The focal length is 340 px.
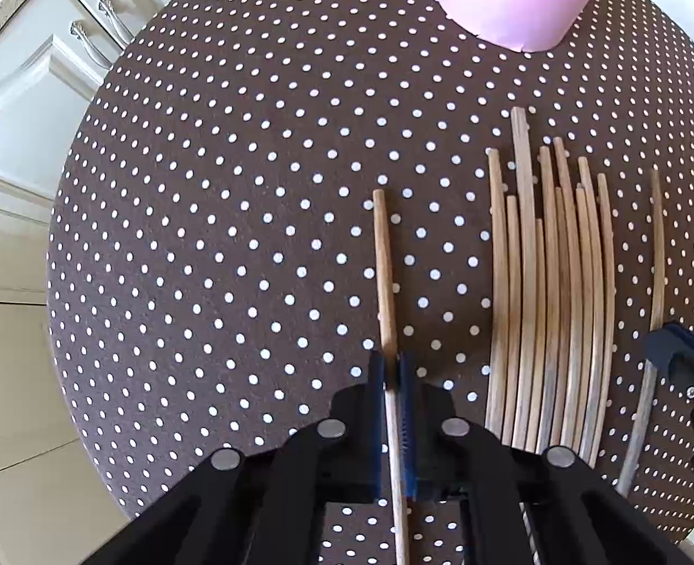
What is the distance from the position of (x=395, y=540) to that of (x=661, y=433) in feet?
0.496

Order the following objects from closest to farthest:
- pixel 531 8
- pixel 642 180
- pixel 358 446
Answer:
pixel 358 446
pixel 531 8
pixel 642 180

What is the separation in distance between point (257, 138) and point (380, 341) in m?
0.099

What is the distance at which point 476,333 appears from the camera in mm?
124

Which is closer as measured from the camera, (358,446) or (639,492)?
(358,446)

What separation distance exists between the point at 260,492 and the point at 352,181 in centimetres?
11.1

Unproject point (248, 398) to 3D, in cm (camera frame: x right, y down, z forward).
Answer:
(-4.1, 4.6, 12.9)

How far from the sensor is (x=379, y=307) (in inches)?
4.95

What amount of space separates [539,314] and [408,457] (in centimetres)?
8.4

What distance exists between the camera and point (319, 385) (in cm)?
12.7

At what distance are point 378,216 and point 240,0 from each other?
164 millimetres

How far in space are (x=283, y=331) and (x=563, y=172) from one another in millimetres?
135

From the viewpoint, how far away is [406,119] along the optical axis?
0.430 feet

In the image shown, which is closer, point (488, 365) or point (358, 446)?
point (358, 446)

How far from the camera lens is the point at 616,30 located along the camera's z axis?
0.412 feet

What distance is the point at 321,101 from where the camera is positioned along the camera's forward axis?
134 mm

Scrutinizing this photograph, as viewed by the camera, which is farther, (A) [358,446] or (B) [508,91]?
(B) [508,91]

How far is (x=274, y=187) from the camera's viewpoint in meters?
0.133

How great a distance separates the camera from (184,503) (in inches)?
1.96

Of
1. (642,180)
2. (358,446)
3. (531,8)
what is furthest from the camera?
(642,180)

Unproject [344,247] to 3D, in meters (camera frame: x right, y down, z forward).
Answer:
(-0.001, -0.013, 0.130)

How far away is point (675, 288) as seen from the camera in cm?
11.6

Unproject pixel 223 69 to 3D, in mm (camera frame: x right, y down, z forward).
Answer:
(-66, -106, 140)
